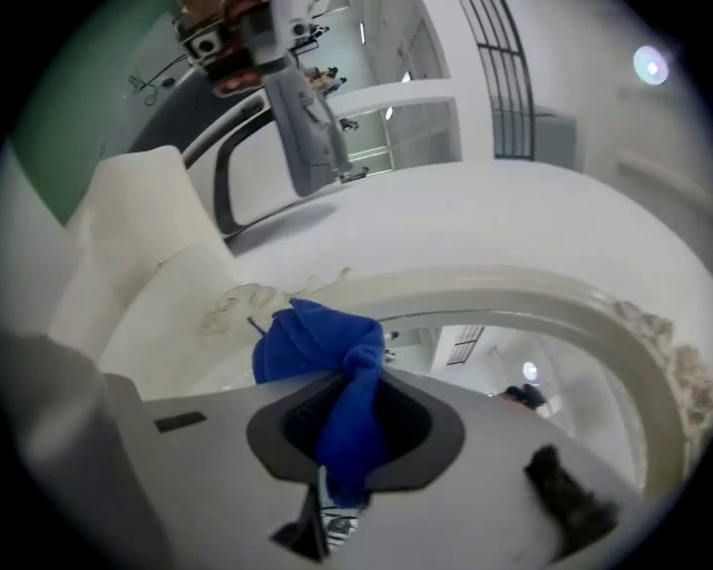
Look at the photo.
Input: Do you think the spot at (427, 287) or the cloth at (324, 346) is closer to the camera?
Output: Looks like the cloth at (324, 346).
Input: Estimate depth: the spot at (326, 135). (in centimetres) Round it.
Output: The camera is 60 cm from the spot at (326, 135).
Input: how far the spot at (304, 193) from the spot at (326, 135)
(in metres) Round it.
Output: They're about 0.34 m apart.
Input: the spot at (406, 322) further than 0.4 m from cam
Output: no
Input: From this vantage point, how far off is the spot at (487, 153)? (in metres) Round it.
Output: It's roughly 1.44 m from the lens.
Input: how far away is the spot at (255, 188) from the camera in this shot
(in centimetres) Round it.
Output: Around 47 cm.
